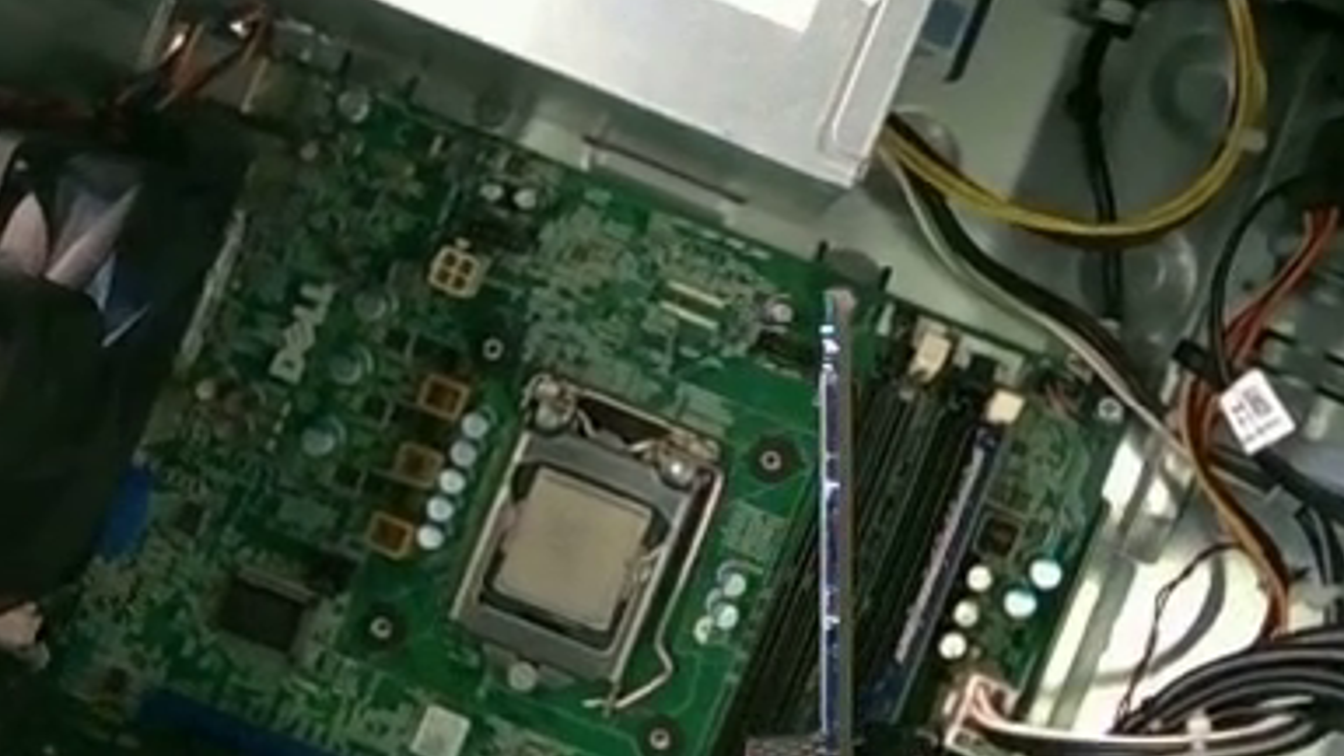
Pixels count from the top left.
Please tell me the depth of the CPU socket at pixel (610, 491) as seen from the camera. In m, please. Number only. 0.341
Measure the width of the CPU socket at pixel (610, 491) from the image. In m, please. Number only. 0.047
